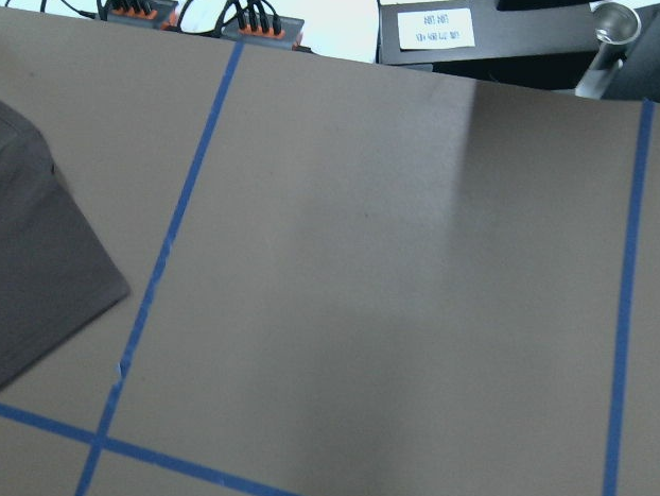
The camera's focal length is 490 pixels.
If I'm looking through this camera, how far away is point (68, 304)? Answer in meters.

0.452 m, roughly.

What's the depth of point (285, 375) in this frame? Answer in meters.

That's 0.416 m.

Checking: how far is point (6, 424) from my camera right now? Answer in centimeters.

Depth: 42.4 cm.

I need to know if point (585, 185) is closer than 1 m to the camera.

yes

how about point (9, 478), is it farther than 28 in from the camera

no

